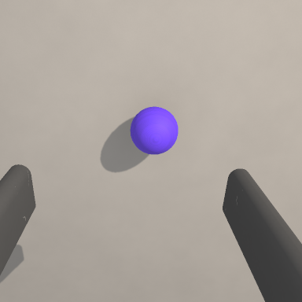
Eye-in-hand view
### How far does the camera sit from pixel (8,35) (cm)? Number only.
21.8

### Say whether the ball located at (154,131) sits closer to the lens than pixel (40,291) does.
yes

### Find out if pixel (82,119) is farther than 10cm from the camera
yes

